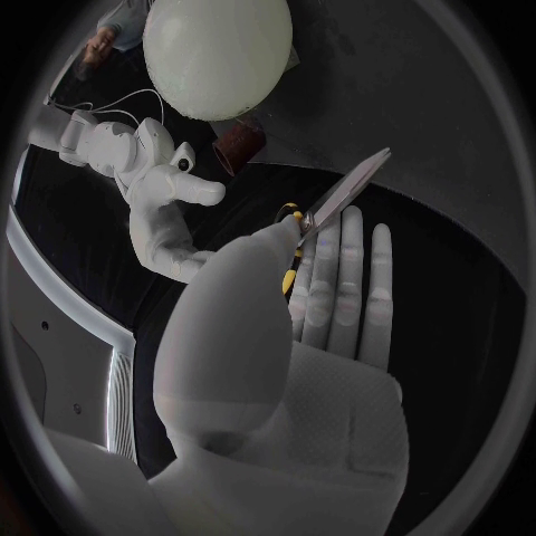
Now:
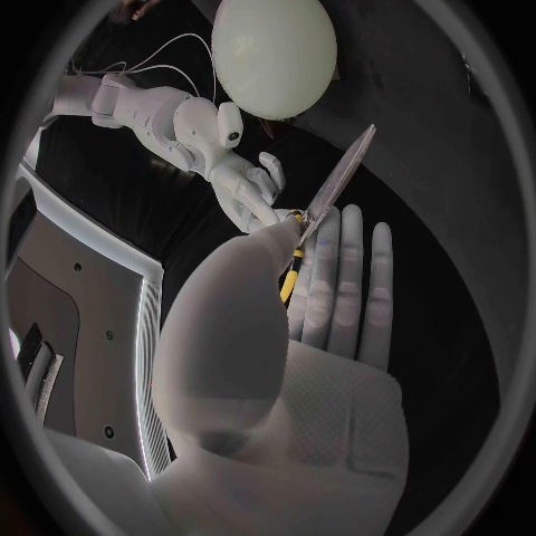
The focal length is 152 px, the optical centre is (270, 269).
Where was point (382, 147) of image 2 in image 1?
[365, 132]
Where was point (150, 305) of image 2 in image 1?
[120, 379]
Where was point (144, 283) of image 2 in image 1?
[114, 354]
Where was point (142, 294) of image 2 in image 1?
[112, 366]
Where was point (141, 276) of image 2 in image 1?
[111, 346]
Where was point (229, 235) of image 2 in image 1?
hidden
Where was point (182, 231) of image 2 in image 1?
[153, 298]
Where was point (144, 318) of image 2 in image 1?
[115, 392]
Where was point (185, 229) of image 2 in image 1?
[157, 295]
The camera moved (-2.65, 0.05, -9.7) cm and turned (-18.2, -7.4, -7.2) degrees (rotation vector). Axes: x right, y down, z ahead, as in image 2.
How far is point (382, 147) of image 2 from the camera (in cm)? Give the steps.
Match in image 1: (365, 132)
Lens distortion: too large to triangulate
Estimated depth ≈ 17.1 cm
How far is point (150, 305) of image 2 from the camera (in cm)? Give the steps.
Match in image 1: (120, 379)
Lens distortion: too large to triangulate
Estimated depth ≈ 121.0 cm
